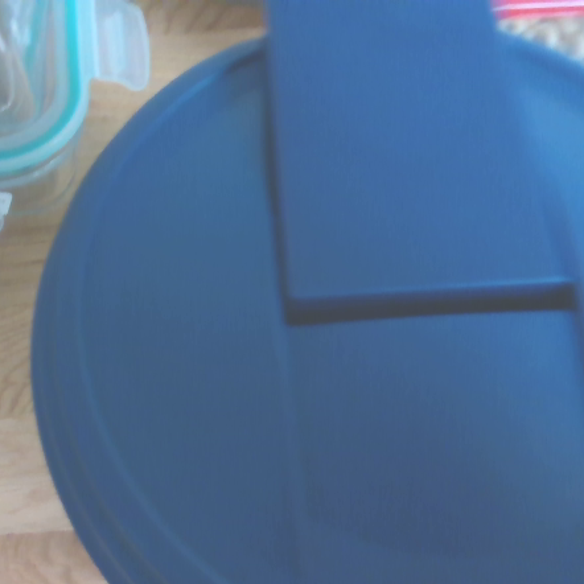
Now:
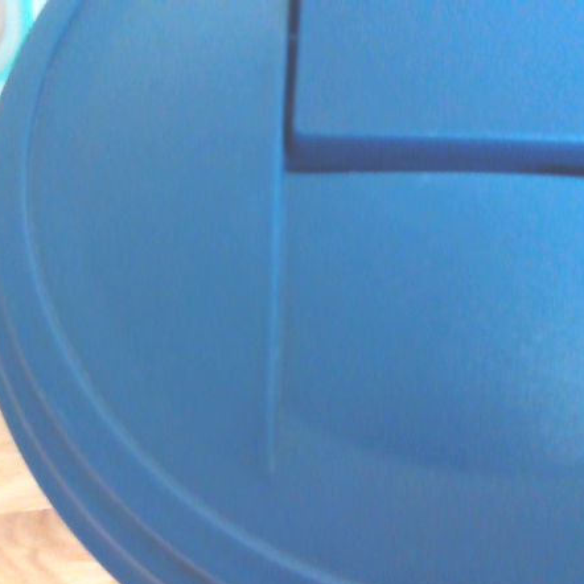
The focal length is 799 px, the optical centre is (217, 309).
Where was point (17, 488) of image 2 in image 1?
[53, 508]
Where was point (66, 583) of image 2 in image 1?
out of view
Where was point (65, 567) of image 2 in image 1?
out of view
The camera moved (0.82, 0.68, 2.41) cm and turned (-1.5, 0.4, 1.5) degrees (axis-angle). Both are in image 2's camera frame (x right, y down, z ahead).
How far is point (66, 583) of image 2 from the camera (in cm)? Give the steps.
Same point in image 1: out of view, so can't triangulate
Estimated depth ≈ 29.8 cm
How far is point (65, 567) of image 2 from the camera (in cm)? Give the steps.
Same point in image 1: out of view, so can't triangulate
Estimated depth ≈ 29.9 cm
